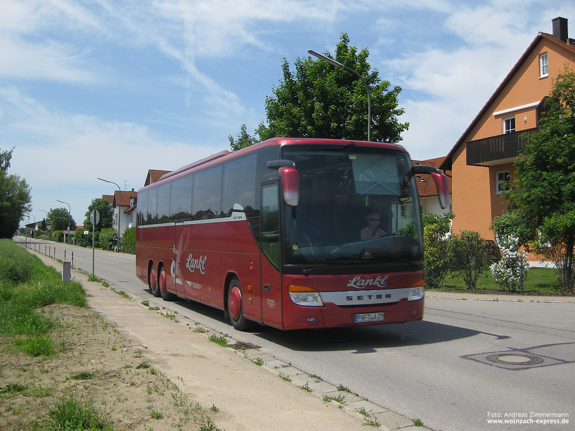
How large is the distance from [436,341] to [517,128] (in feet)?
81.5

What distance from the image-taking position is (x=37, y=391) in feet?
17.1

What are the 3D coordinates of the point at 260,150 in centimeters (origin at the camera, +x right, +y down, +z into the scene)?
(-46, -113, 916)

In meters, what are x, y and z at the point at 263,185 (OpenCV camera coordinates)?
(-0.41, -0.51, 8.88)

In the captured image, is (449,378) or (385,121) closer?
(449,378)

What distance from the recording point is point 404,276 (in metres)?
8.38

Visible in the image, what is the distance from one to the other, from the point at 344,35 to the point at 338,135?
503cm

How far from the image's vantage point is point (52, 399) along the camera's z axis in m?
4.95

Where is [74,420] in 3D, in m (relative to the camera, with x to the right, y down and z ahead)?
(-1.72, 1.66, 4.29)

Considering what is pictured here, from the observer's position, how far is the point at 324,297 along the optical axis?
25.7 feet

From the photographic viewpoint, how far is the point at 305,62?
26547 millimetres

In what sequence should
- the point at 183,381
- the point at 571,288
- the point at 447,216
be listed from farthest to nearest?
the point at 447,216
the point at 571,288
the point at 183,381

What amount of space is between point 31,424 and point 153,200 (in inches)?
494

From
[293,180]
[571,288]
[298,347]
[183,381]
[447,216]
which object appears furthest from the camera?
[447,216]

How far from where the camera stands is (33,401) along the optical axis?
16.1 ft

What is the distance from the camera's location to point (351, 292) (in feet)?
26.1

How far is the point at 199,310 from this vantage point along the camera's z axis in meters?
13.3

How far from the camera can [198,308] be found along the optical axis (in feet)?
45.4

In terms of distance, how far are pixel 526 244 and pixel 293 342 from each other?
1211 centimetres

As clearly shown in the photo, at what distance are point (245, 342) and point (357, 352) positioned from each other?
1982 millimetres

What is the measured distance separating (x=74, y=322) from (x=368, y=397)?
6127 millimetres

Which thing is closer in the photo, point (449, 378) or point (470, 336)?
point (449, 378)

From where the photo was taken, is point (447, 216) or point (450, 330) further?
point (447, 216)
